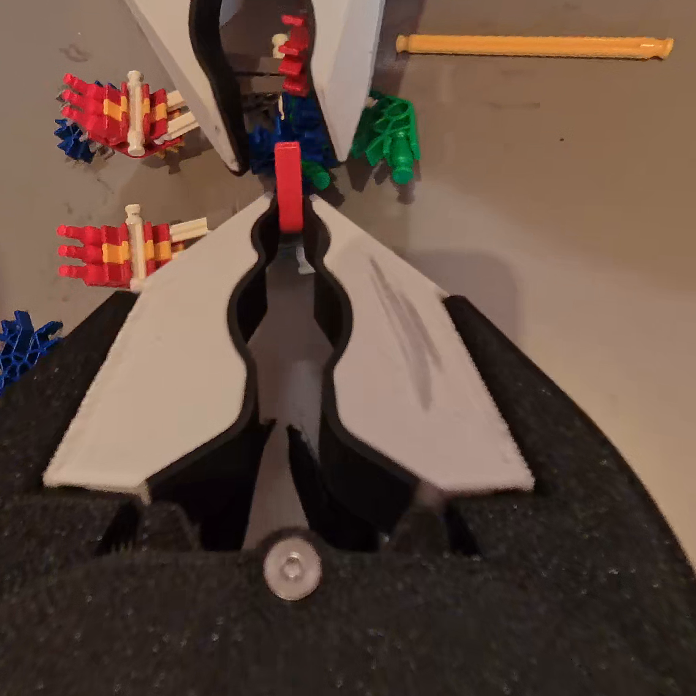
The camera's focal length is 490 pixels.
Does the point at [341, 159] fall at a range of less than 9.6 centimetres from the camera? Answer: Nope.
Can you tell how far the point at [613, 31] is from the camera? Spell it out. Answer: Sixteen centimetres.
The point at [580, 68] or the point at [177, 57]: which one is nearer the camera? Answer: The point at [177, 57].
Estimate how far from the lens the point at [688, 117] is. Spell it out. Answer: Fifteen centimetres.
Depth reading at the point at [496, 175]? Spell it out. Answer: Sixteen centimetres.
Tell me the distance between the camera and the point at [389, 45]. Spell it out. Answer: Seventeen centimetres.
